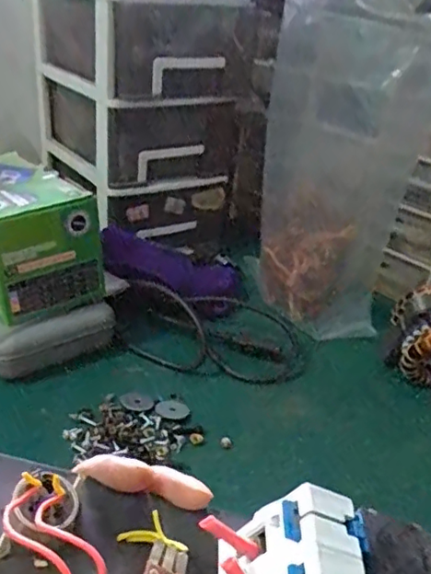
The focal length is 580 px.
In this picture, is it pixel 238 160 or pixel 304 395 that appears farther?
pixel 238 160

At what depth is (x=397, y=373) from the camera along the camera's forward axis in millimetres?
570

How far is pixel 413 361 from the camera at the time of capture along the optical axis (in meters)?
0.54

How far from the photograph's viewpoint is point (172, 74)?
650 millimetres

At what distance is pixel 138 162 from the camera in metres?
0.67

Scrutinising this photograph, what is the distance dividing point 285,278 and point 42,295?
28.4cm

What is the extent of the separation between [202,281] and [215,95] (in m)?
0.22

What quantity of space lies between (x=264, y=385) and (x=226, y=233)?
307 millimetres

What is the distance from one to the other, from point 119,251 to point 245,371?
0.20m

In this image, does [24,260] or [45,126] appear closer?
[24,260]

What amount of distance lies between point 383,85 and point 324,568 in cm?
46.4

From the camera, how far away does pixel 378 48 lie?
51.4 cm

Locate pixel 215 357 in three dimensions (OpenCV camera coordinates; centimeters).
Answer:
(0.0, 7.1, 56.5)

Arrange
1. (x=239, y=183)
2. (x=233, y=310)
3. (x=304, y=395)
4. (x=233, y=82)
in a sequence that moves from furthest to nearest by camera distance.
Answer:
1. (x=239, y=183)
2. (x=233, y=82)
3. (x=233, y=310)
4. (x=304, y=395)

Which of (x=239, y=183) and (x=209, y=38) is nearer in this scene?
(x=209, y=38)

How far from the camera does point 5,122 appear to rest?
696mm

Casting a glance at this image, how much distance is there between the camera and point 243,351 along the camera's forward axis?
58.0 cm

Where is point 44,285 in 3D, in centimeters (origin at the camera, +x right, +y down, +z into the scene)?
(-15.2, -0.1, 50.3)

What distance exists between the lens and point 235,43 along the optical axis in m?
0.69

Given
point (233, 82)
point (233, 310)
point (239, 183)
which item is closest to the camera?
point (233, 310)

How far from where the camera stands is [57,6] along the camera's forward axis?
0.75m

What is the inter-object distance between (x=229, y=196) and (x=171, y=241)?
0.11 meters

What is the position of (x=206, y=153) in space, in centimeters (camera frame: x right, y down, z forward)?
(-1.3, -16.2, 74.3)
